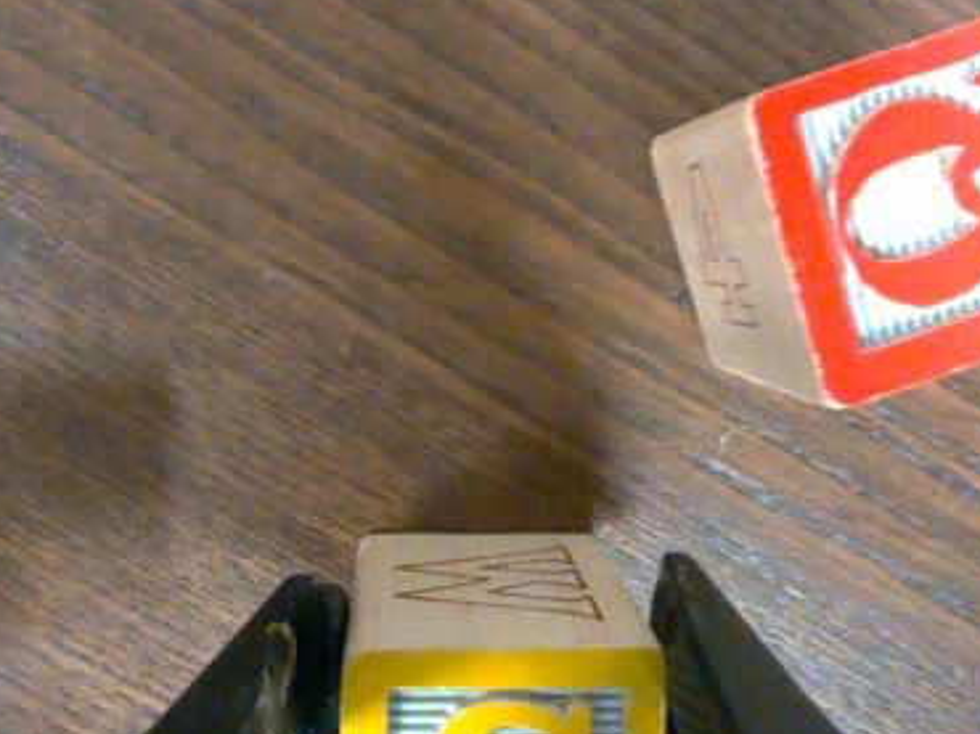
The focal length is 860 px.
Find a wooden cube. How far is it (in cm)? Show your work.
Position in the image: (504, 671)
Endpoints: (345, 663), (660, 663)
Apparent span = 660 - 345 = 315 px
True span ~ 2.7 cm
Distance from the camera = focal length * true span / apparent span = 860 * 2.7 / 315 = 7.4 cm
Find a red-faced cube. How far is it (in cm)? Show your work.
Position in the image: (880, 197)
Endpoints: (841, 68), (942, 375)
Apparent span = sqrt((942 - 841)**2 + (375 - 68)**2) = 323 px
True span ~ 3.0 cm
Distance from the camera = focal length * true span / apparent span = 860 * 3.0 / 323 = 8.0 cm
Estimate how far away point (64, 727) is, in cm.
11.0
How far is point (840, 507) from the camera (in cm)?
11.6
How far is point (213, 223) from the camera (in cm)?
10.7
